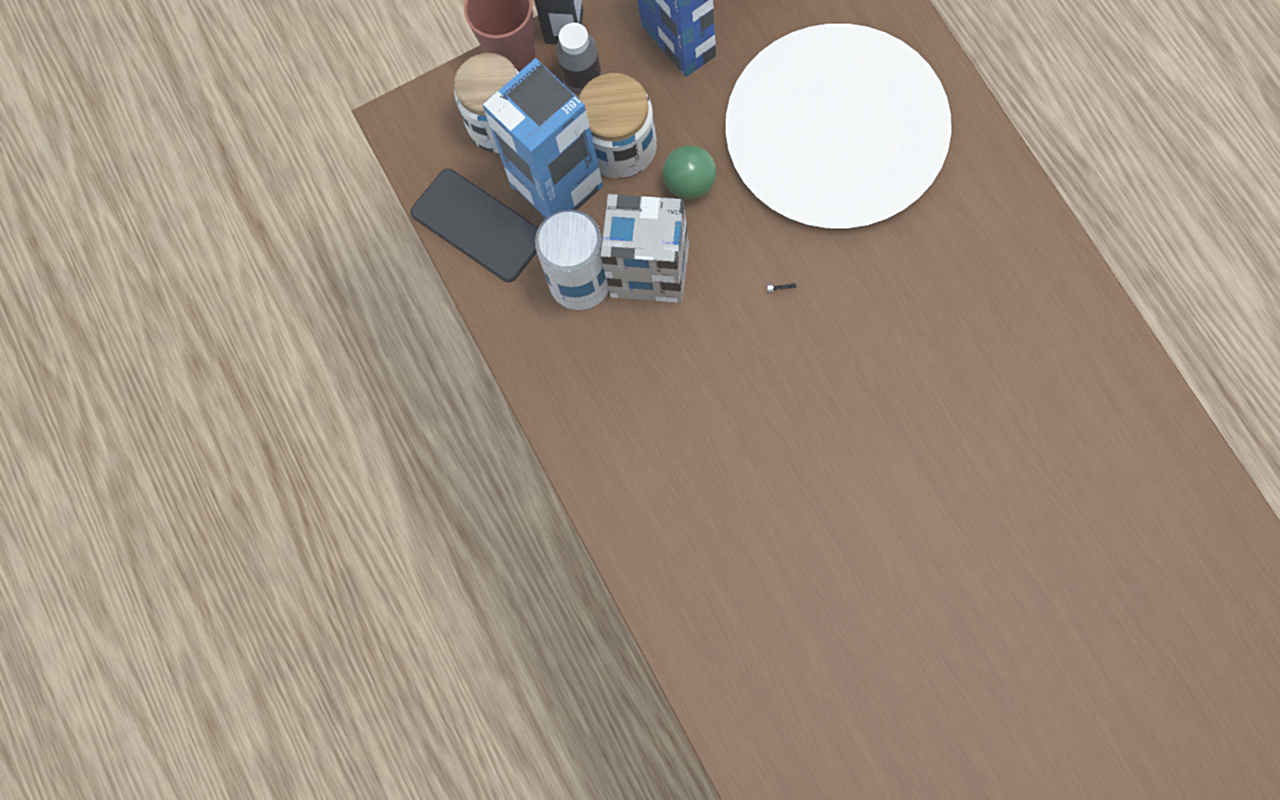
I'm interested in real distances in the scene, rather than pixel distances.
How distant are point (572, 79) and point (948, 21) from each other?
911mm

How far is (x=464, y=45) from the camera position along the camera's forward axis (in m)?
2.587

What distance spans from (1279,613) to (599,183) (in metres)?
0.813

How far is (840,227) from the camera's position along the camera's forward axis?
1.785 metres

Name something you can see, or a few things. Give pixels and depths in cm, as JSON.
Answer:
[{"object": "can", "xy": [572, 259], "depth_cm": 168.2}, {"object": "box", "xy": [544, 141], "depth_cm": 164.1}]

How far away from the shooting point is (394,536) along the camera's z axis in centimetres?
237.5

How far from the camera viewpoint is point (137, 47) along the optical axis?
103.38 inches

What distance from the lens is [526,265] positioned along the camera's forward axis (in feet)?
5.947

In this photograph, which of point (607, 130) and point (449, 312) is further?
point (449, 312)

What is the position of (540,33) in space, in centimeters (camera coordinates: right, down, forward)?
(-11.1, -40.7, 189.3)

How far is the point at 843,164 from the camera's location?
5.966 feet

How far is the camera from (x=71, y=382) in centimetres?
247.5

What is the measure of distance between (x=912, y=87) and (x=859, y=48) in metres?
0.073

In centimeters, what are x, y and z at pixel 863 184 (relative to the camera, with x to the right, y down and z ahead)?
(23.7, -22.9, 181.0)

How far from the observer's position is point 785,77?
6.062 ft

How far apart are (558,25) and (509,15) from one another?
0.057 metres

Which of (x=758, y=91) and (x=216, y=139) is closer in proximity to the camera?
(x=758, y=91)
